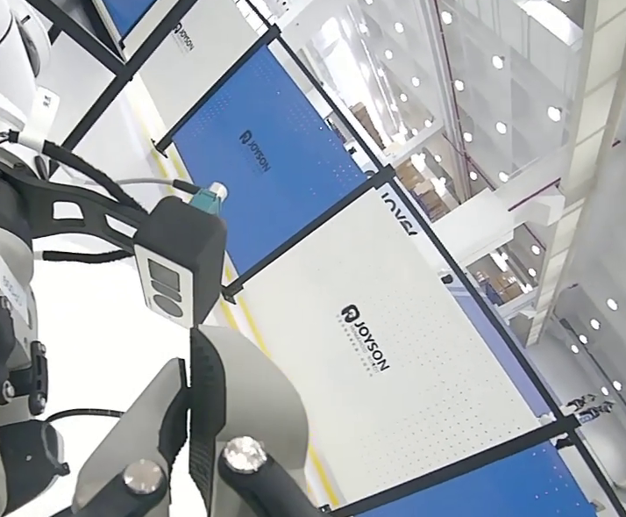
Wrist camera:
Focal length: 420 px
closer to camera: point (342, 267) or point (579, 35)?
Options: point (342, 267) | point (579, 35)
point (342, 267)
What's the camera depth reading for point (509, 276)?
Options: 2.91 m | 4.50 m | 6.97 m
4.50 m
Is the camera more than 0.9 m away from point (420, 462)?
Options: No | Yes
Yes
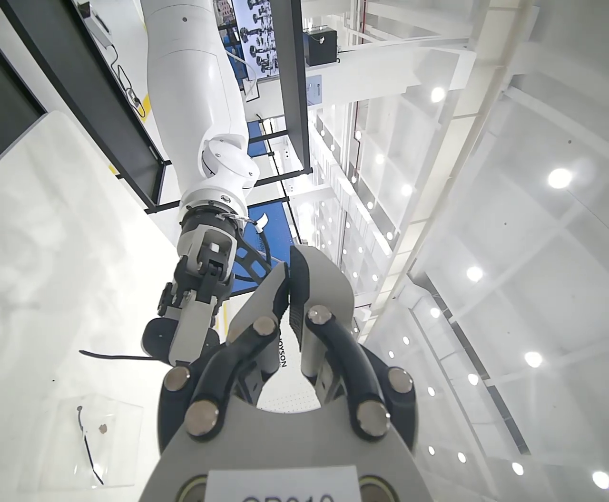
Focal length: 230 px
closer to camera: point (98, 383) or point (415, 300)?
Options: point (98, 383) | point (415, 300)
point (98, 383)
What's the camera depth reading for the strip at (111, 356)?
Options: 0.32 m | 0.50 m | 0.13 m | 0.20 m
0.32 m
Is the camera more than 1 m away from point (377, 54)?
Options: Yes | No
Yes
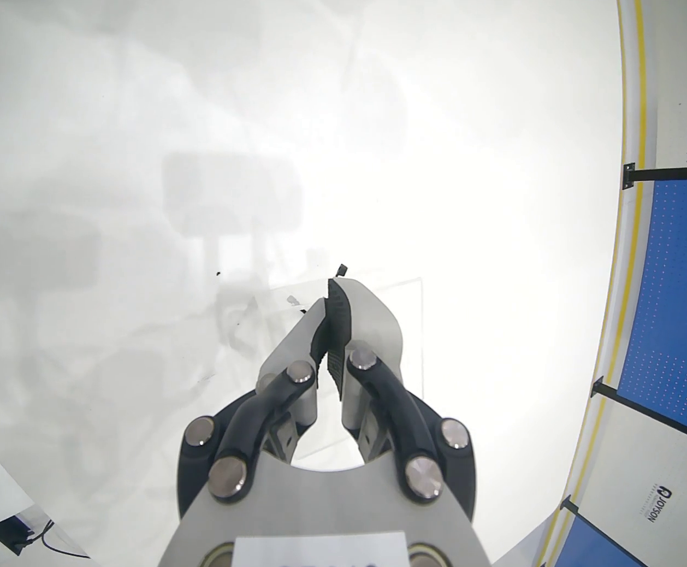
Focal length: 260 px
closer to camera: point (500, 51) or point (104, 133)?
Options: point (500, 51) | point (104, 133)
point (104, 133)
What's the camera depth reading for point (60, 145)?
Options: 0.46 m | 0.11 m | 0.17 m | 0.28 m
0.11 m
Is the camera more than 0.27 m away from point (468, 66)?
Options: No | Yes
No
